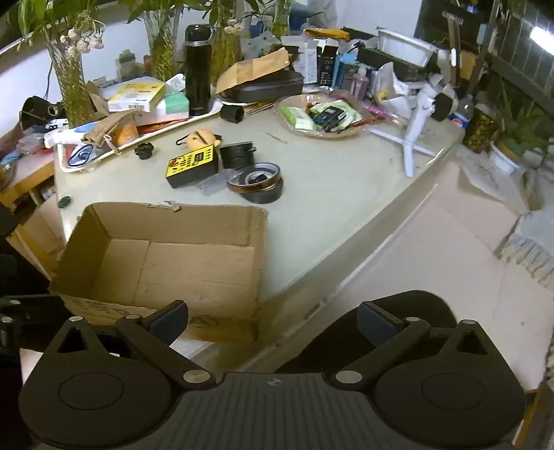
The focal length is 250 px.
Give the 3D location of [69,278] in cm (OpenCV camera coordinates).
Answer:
(-23.5, 4.4, 22.9)

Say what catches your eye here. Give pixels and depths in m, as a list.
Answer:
- black knob (143,150): 0.449 m
- small black box (237,154): 0.408 m
- white tripod (415,127): 0.513 m
- empty open cardboard box (166,262): 0.314 m

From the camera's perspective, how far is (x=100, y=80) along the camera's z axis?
0.73m

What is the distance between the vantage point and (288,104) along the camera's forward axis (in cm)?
62.4

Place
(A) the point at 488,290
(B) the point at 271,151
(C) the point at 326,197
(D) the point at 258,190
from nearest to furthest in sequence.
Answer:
(D) the point at 258,190
(C) the point at 326,197
(B) the point at 271,151
(A) the point at 488,290

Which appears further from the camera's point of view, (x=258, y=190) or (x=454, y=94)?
(x=454, y=94)

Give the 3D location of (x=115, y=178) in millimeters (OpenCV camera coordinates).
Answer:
(-304, -119, 421)

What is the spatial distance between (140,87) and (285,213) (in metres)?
0.47

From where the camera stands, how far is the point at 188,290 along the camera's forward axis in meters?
0.29

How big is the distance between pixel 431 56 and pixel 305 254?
986mm

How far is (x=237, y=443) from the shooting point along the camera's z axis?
3.6 cm

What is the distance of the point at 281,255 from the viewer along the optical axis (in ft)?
1.15

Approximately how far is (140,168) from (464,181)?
1.29 metres

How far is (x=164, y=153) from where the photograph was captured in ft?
1.57

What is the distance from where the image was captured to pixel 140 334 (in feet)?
0.24

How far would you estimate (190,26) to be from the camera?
0.41m

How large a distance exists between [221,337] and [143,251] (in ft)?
0.56

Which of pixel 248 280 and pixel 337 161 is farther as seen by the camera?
pixel 337 161
